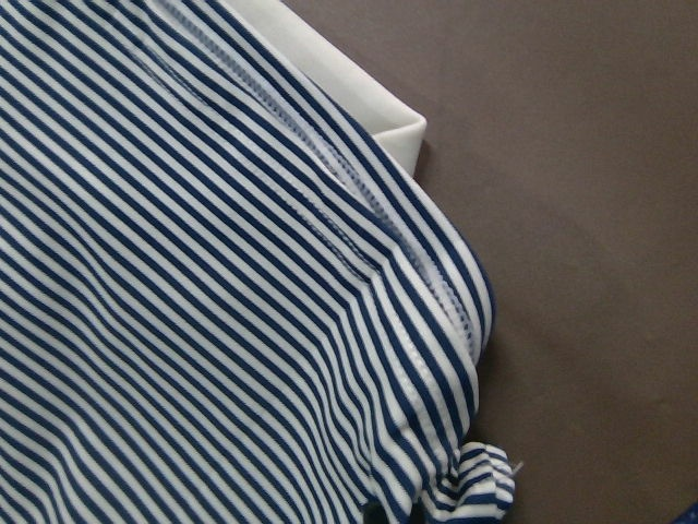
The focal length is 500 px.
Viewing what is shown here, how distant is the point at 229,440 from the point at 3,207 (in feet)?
0.420

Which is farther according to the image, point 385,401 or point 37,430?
point 37,430

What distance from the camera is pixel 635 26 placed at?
7.27 inches

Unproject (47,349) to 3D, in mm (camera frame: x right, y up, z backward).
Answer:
(-119, -35, -198)

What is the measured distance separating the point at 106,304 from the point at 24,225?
46mm

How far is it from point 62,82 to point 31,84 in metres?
0.013

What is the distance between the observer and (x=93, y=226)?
0.627 ft

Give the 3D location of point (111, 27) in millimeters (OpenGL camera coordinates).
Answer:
(-92, 89, -193)

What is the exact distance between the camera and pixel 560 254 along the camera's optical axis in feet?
0.612

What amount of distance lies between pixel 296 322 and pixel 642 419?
5.13 inches

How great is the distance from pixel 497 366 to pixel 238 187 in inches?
4.60

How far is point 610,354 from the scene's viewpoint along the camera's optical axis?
0.184m

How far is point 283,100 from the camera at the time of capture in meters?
0.186

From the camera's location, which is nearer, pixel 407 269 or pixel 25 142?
pixel 407 269

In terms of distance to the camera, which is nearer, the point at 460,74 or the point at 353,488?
the point at 353,488

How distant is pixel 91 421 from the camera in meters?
0.197

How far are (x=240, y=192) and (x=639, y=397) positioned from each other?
16.3 centimetres

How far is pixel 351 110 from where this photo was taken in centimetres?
19.0

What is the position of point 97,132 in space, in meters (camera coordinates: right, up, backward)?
(-0.098, 0.050, -0.196)

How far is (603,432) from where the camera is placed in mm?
183

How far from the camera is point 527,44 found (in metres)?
0.189
